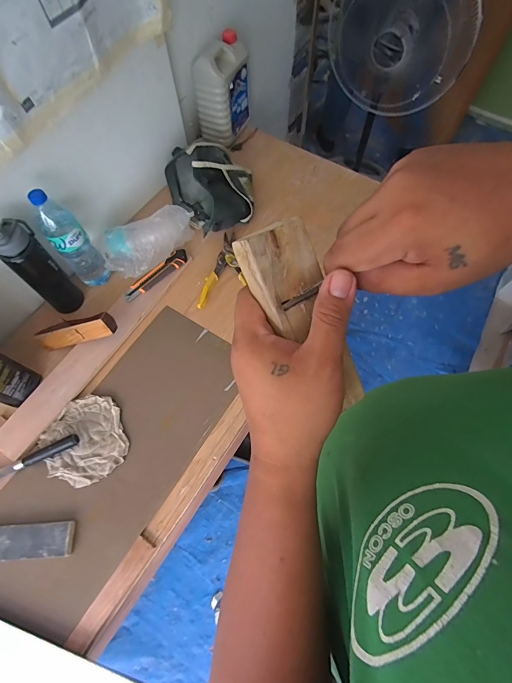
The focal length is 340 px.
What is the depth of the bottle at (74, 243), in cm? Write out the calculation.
Edges: (29, 191), (107, 282)
Actual size ≈ 27.6 cm
Apparent size = √((107 - 29)² + (282 - 191)²) = 120 px
Depth = focal length · actual size / apparent size = 340 · 27.6 / 120 = 78.2 cm
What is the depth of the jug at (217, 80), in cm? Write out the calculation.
Edges: (225, 29), (228, 146)
Actual size ≈ 34.9 cm
Apparent size = √((228 - 225)² + (146 - 29)²) = 117 px
Depth = focal length · actual size / apparent size = 340 · 34.9 / 117 = 101.4 cm
